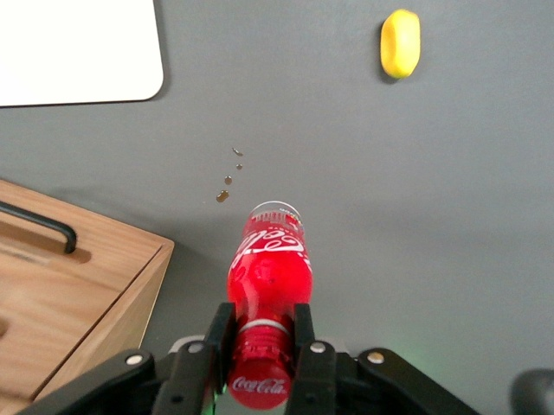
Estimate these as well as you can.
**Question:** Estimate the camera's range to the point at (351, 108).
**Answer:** 19 in.

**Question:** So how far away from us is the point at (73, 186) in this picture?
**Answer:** 20 in.

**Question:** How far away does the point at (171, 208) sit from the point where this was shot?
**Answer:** 21 in.

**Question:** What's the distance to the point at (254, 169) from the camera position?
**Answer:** 20 in.

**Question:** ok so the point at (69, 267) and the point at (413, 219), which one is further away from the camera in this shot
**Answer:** The point at (413, 219).

